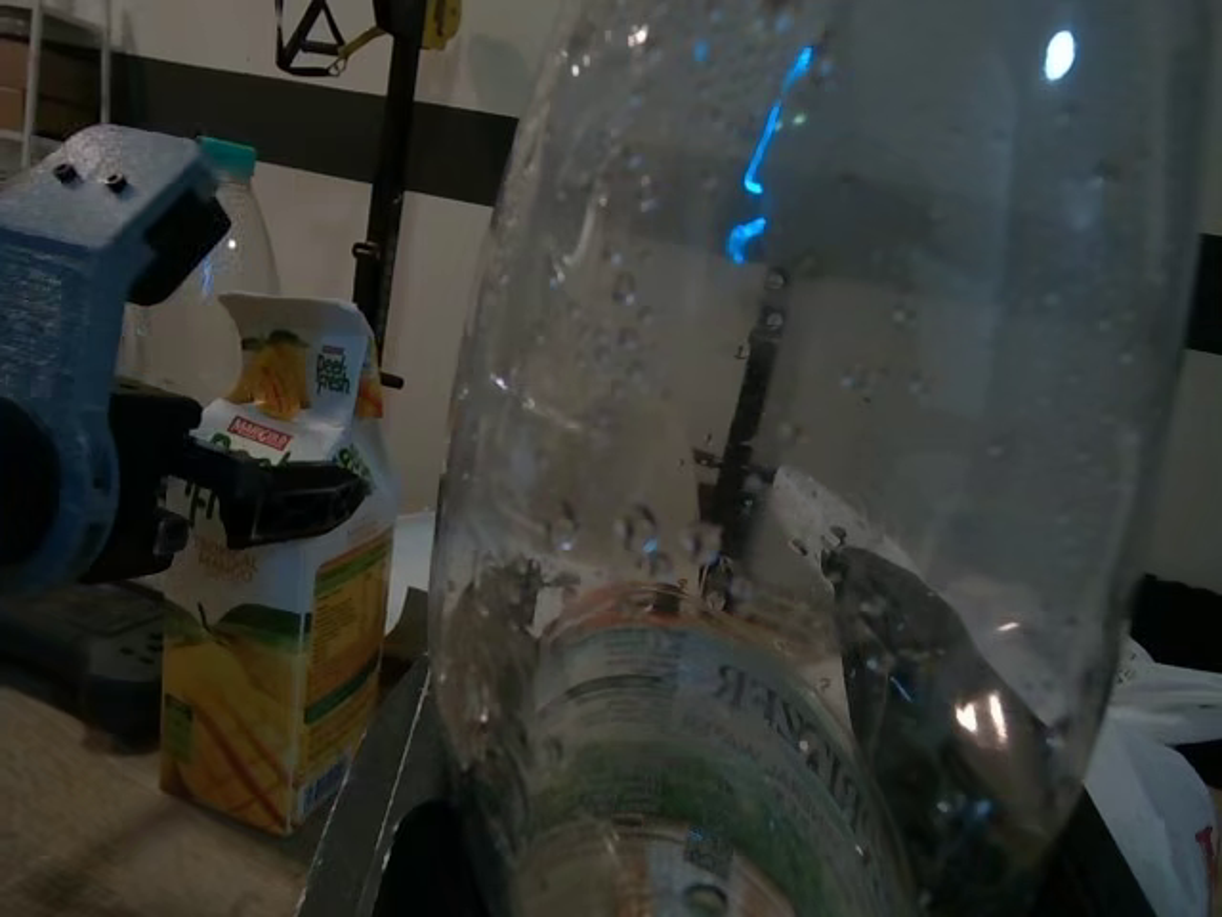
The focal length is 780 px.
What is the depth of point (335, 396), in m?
0.314
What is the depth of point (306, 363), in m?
0.311
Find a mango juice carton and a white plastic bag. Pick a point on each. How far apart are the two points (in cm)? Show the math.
Mango juice carton: at (273, 629), depth ~ 30.8 cm
White plastic bag: at (1152, 801), depth ~ 31.4 cm
Offset in the image plane ~ 35.8 cm
Depth offset = 31.4 - 30.8 = 0.6 cm
Distance = sqrt(offset in the image plane**2 + depth offset**2) = sqrt(35.8**2 + 0.6**2) = 35.8 cm
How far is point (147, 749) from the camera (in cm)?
36.3
